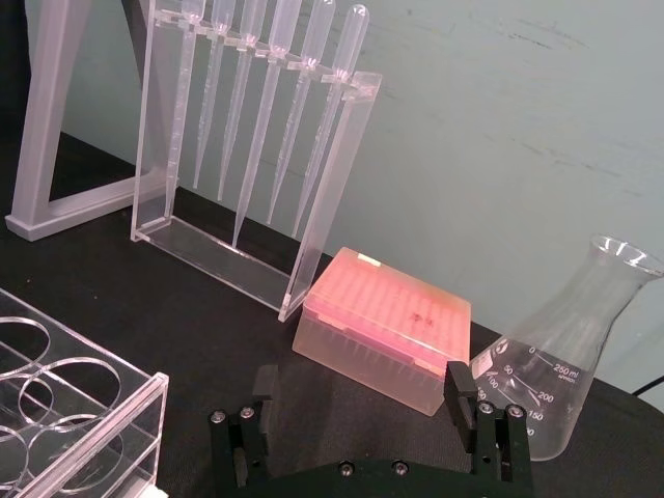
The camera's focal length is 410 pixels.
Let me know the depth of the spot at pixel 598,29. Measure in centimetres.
~51.2 centimetres

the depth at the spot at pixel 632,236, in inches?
~23.6 inches

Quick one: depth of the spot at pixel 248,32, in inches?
~10.4 inches

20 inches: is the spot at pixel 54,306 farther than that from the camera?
no

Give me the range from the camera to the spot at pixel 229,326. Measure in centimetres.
~30.4 centimetres

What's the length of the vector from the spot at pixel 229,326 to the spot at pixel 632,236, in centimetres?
~60.3 centimetres

